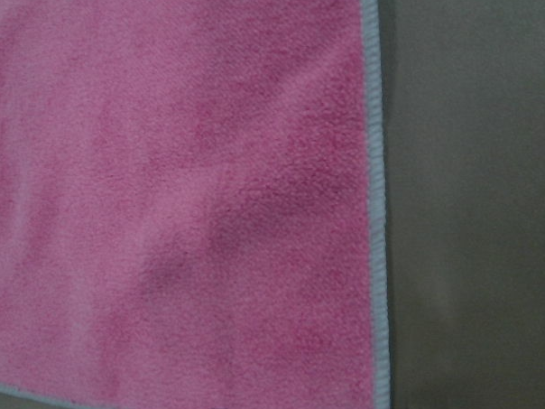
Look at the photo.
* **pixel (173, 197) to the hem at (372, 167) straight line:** 3 inches.
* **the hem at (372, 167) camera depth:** 6 inches.
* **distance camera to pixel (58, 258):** 8 inches.
